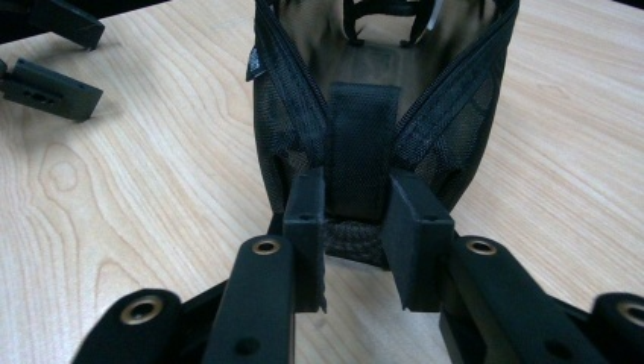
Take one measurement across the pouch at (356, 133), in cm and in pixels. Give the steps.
True size: about 7.1 cm
Edges: (255, 133), (488, 133)
Size in pixels = 488 - 255 = 233 px
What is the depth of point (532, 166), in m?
0.181
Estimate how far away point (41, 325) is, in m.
0.127
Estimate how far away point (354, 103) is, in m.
0.084
